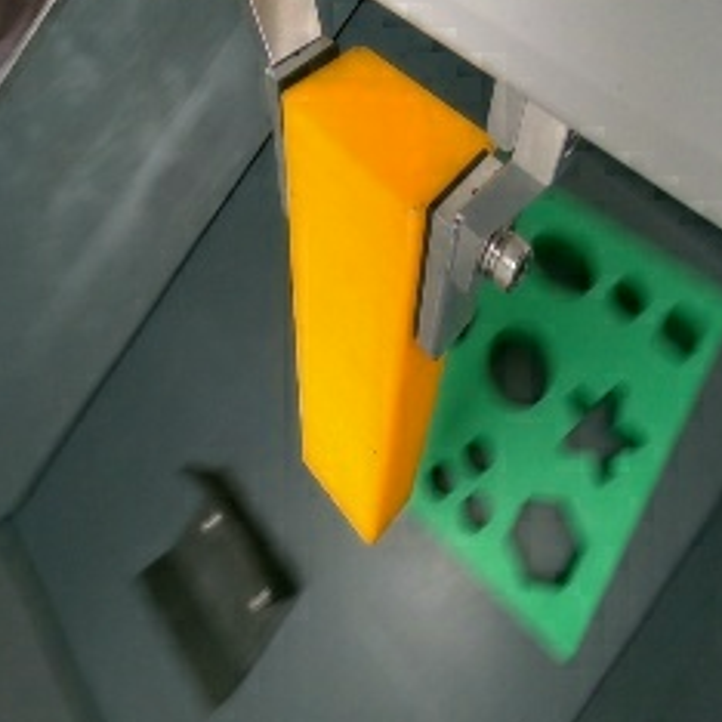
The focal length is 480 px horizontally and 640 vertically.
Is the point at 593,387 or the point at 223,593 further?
the point at 223,593

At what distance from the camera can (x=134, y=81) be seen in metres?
0.485

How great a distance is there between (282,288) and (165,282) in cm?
14.0

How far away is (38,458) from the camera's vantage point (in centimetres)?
53.3

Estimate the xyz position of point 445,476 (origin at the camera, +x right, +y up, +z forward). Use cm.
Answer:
(7.3, -7.5, 41.9)

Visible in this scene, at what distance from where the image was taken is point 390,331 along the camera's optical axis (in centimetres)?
13.7

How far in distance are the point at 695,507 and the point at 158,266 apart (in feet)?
1.752

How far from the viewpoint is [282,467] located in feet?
1.547

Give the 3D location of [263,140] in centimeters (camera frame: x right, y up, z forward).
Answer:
(-11.0, 18.8, 53.8)

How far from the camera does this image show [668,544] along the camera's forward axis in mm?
381

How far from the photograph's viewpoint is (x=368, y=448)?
18.1 cm

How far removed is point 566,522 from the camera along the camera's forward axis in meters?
0.400

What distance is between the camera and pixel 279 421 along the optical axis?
48.1 centimetres

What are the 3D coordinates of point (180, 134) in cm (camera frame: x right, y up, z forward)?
(-19.4, 18.3, 50.8)

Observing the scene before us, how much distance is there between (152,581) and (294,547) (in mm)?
137

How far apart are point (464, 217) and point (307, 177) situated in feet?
0.160

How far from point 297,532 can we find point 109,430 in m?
0.241

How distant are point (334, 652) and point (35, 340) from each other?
0.397m

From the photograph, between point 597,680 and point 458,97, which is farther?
point 458,97

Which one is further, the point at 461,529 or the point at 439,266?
the point at 461,529

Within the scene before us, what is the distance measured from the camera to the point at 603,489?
0.354 metres

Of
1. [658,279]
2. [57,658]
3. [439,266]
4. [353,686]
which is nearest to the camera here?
[439,266]

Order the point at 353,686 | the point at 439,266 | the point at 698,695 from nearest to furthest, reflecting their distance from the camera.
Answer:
the point at 439,266, the point at 698,695, the point at 353,686
